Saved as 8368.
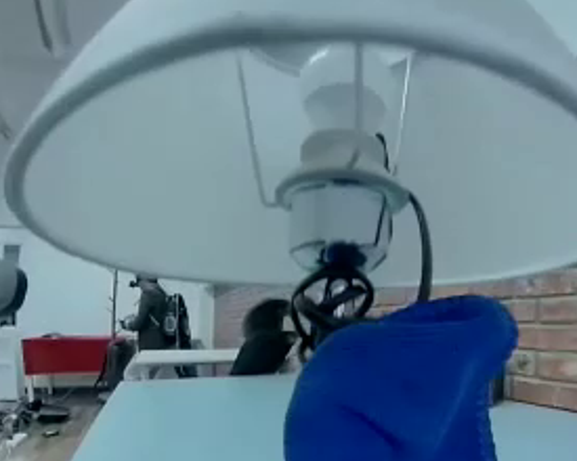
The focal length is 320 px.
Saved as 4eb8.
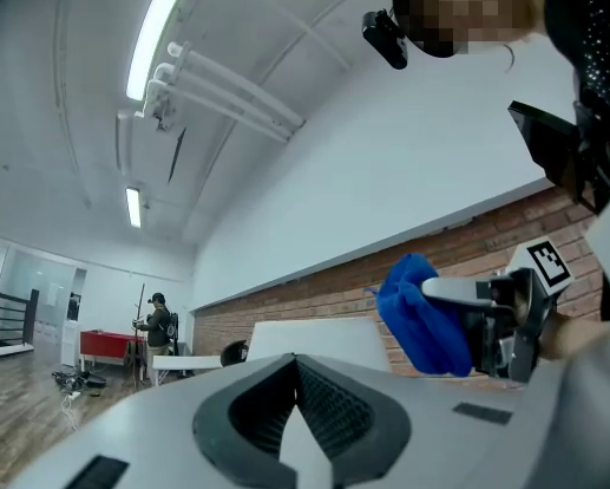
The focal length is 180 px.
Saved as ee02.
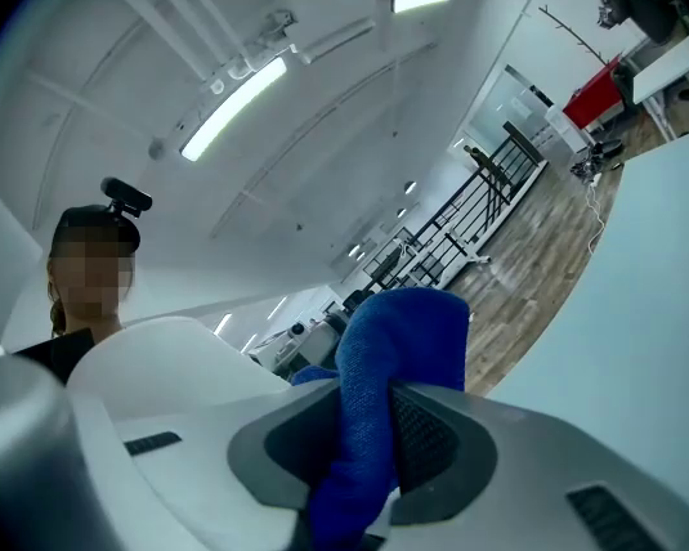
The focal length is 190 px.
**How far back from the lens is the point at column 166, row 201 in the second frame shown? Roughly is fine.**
2832mm

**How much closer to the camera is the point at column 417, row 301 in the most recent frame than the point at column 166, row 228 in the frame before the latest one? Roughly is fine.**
3445mm

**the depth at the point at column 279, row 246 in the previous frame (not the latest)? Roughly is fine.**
1269mm

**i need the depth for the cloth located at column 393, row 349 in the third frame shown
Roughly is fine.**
99mm

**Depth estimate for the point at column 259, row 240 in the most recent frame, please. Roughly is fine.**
4125mm

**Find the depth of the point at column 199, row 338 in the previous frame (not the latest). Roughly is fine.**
2899mm

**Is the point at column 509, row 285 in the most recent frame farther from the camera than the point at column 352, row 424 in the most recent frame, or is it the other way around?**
The point at column 509, row 285 in the most recent frame

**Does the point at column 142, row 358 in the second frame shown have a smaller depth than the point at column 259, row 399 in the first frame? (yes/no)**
No

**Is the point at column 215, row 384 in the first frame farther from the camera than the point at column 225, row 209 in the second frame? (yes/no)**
No

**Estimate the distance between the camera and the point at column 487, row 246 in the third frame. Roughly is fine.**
2799mm

